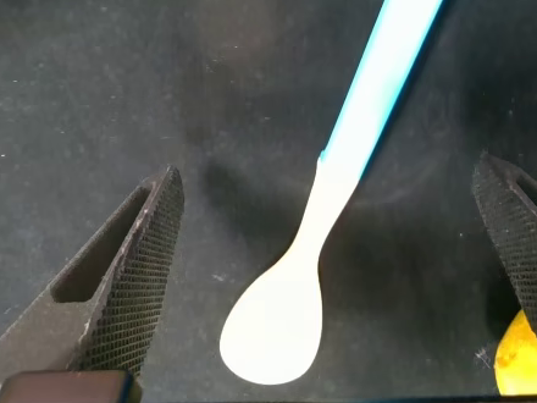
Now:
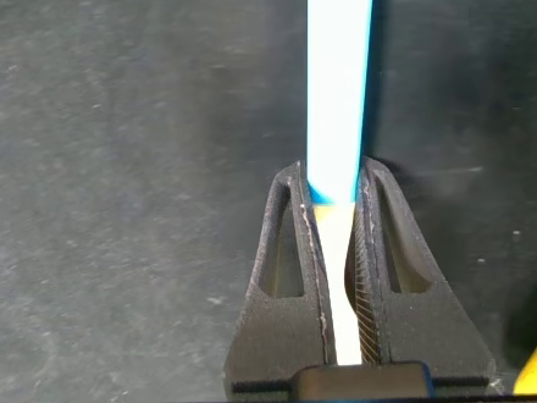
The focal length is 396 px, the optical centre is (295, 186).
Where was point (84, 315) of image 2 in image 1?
hidden
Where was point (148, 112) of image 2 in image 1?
[158, 103]
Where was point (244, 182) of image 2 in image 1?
[243, 165]
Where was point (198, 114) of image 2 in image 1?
[201, 104]
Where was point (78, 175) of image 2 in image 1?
[97, 161]
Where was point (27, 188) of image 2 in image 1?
[52, 174]
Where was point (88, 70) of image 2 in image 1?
[105, 66]
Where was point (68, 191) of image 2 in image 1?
[88, 175]
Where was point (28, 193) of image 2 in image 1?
[53, 178]
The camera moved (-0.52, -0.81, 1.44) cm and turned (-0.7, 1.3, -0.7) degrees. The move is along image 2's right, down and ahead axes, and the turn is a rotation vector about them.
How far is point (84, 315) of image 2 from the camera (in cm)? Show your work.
Match in image 1: hidden, so can't triangulate
Depth by eye ≈ 14.9 cm
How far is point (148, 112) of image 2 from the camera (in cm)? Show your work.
Match in image 1: (158, 103)
Lens distortion: small
Corrected for the turn = (158, 103) rotated by (0.7, -1.3, 0.7) degrees = (149, 95)
Parallax in y = 95 - 112 = -17 px
Pixels from centre = 95 - 186 = -91 px
Depth = (focal length * move down - pixels from centre * move ahead) / parallax = (396 * (-0.81) - (-91) * 1.44) / (-17) = (-320.76 - (-131.04)) / (-17) = -189.72 / (-17) = 11.2 cm
